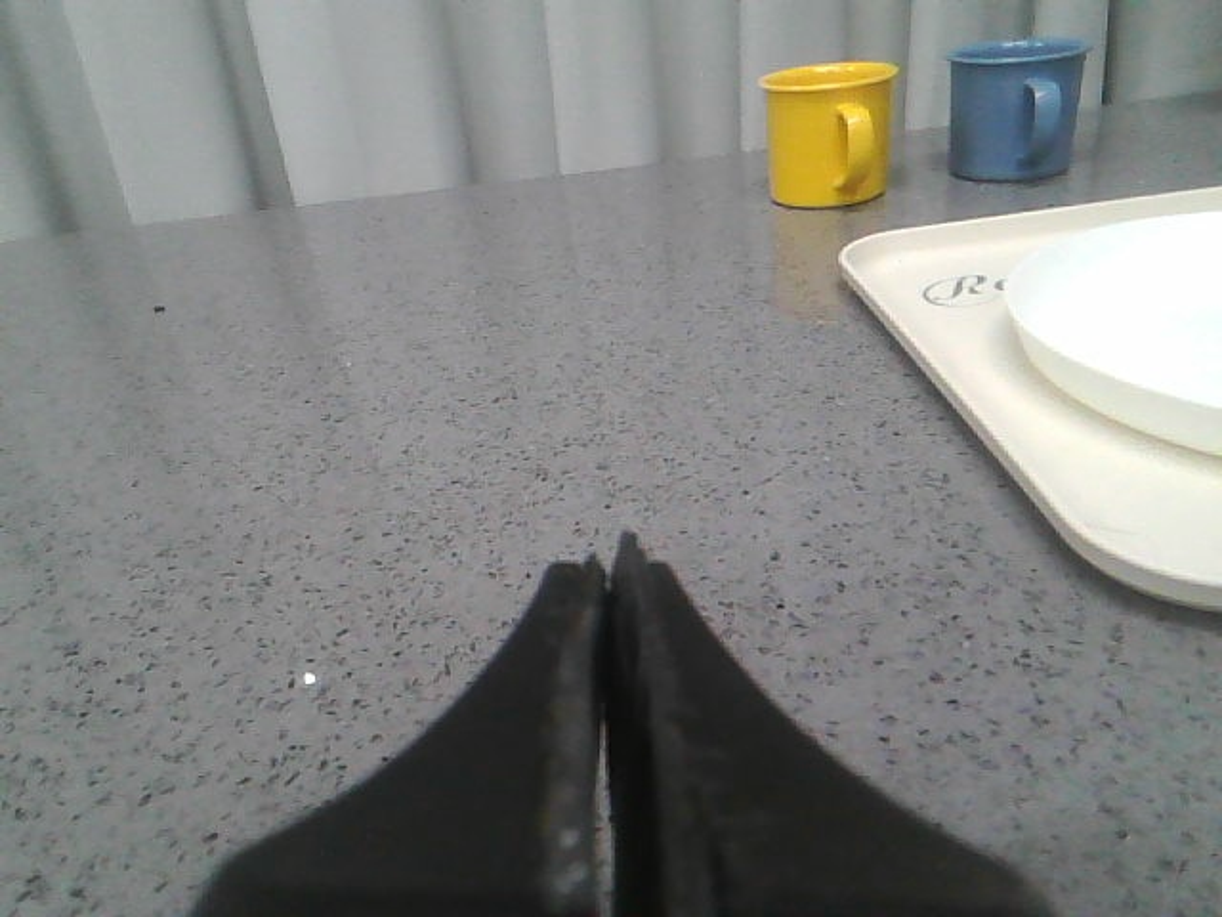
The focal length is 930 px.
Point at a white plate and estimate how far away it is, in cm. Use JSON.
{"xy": [1127, 316], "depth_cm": 35.4}
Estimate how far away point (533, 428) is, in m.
0.334
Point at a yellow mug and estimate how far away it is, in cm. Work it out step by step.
Location: (831, 130)
Edge pixels: (769, 140), (891, 130)
Apparent size = sqrt((891 - 769)^2 + (140 - 130)^2) = 122 px
Actual size: about 6.8 cm
Distance from the camera = focal length * actual size / apparent size = 930 * 6.8 / 122 = 51.8 cm
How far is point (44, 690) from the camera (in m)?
0.235
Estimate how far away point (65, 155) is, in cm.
69.1
